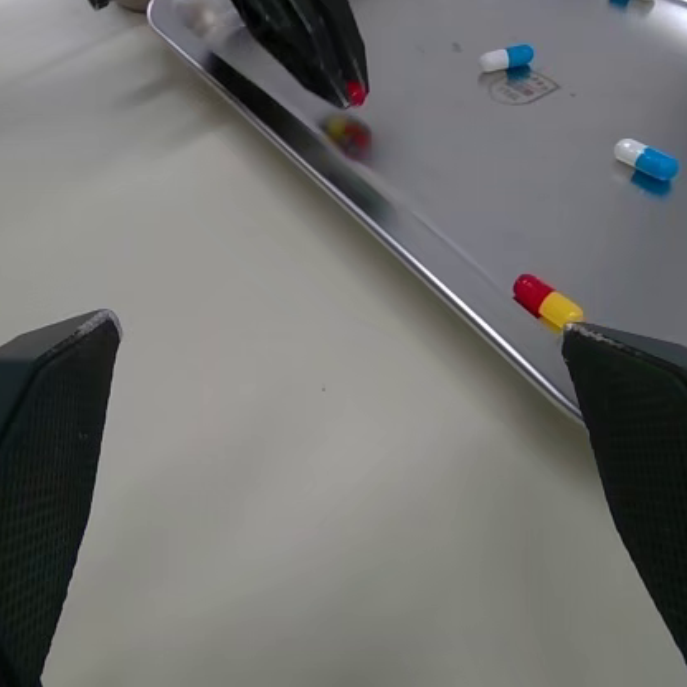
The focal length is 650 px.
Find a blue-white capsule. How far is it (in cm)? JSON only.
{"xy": [646, 159], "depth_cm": 19.7}
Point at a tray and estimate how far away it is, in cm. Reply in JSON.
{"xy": [488, 179], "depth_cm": 21.1}
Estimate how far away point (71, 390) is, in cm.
8.0
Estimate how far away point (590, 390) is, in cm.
9.5
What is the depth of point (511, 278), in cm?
18.2
